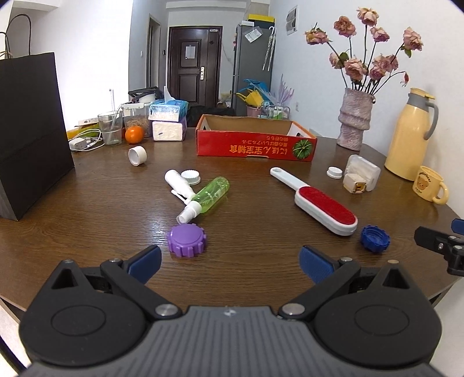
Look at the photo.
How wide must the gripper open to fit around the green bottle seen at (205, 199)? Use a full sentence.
The real width of the green bottle seen at (205, 199) is roughly 31 millimeters.
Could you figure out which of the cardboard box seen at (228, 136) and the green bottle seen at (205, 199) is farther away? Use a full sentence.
In terms of distance to the camera, between the cardboard box seen at (228, 136) and the green bottle seen at (205, 199) the larger belongs to the cardboard box.
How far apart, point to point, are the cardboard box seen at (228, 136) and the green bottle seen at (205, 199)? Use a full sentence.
The vector from the cardboard box seen at (228, 136) to the green bottle seen at (205, 199) has a length of 252 millimeters.
